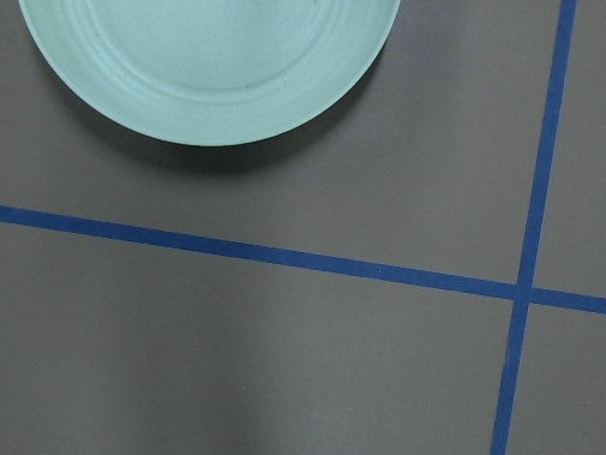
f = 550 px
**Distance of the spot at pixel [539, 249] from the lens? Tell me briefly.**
Around 35.8 cm.

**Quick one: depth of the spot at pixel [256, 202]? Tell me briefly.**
It's about 35.3 cm away.

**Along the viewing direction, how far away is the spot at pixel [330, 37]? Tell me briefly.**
Roughly 34.4 cm from the viewpoint.

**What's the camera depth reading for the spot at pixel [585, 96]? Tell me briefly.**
It's about 35.9 cm away.

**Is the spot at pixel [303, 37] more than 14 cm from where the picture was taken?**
Yep.

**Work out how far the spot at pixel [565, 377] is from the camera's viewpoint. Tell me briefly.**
The spot at pixel [565, 377] sits about 36.0 cm away.

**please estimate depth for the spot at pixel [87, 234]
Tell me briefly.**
Estimated at 35.0 cm.

